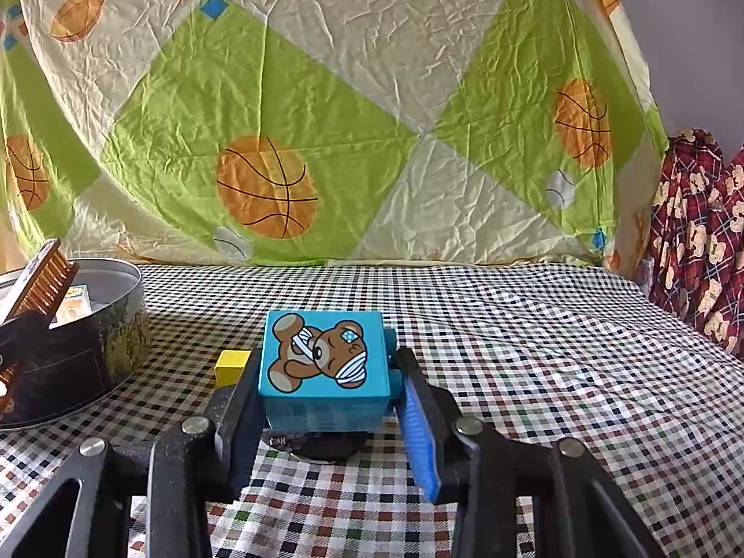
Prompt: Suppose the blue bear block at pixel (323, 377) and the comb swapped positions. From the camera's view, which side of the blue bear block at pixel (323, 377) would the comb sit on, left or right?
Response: right

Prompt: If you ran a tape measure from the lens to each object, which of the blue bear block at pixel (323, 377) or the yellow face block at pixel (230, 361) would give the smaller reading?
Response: the blue bear block

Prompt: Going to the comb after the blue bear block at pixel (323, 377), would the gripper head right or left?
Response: left

